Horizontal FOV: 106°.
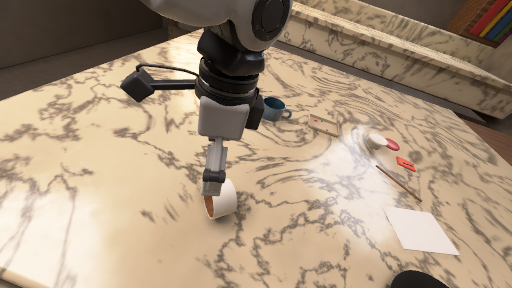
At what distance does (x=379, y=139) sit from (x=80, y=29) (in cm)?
336.4

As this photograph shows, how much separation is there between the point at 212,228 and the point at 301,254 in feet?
0.696

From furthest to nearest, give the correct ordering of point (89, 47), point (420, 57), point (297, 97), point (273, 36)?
point (89, 47) → point (420, 57) → point (297, 97) → point (273, 36)

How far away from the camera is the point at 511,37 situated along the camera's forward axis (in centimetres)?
202.8

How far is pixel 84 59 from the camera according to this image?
2.309 meters

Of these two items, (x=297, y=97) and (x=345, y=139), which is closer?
(x=345, y=139)

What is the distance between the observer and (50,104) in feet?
1.908

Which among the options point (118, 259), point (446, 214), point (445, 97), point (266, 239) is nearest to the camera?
point (118, 259)

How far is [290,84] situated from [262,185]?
0.768m

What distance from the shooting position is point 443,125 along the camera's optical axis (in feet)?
4.215

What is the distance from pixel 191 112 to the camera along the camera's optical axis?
0.722 metres

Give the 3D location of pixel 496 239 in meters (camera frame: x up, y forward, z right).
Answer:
(-0.314, 0.640, 0.790)

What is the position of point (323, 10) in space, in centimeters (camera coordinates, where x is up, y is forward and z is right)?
(161.2, 235.3, 81.5)

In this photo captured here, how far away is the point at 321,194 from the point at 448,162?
0.807 metres

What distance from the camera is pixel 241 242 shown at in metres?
0.433

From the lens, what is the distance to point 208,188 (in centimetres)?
24.8

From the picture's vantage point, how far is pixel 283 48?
1.663 m

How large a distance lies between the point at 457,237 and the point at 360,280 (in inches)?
16.68

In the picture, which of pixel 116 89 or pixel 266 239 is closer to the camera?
pixel 266 239

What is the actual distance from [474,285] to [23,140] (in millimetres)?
1191

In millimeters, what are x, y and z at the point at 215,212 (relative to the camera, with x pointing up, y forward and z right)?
(-143, 408, -85)

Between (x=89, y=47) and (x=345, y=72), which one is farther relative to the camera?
(x=89, y=47)

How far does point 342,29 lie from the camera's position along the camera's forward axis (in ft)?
5.177
